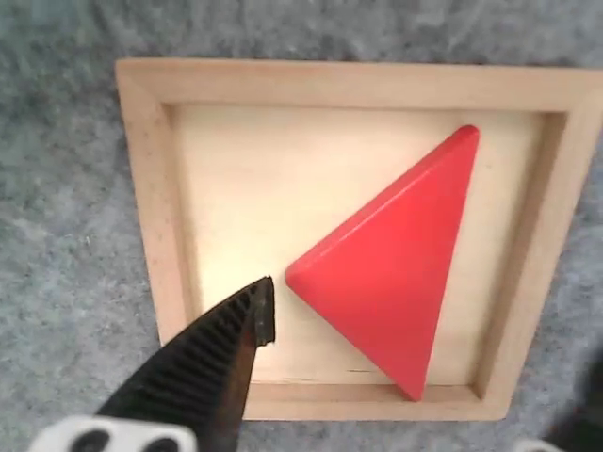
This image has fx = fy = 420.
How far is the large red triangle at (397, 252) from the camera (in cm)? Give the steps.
True size ≈ 4.0 cm
Edge pixels: (325, 236), (449, 264)
Size in pixels = √((449 − 325)² + (264 − 236)²) = 127 px
Depth = focal length × true size / size in pixels = 420 × 4.0 / 127 = 13.2 cm
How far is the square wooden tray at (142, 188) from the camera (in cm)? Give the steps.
True size ≈ 12.8 cm
Edge pixels: (142, 237), (561, 247)
Size in pixels = √((561 − 142)² + (247 − 237)²) = 419 px
Depth = focal length × true size / size in pixels = 420 × 12.8 / 419 = 12.8 cm
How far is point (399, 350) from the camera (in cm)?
14.6
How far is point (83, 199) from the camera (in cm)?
12.7
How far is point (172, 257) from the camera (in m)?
0.129
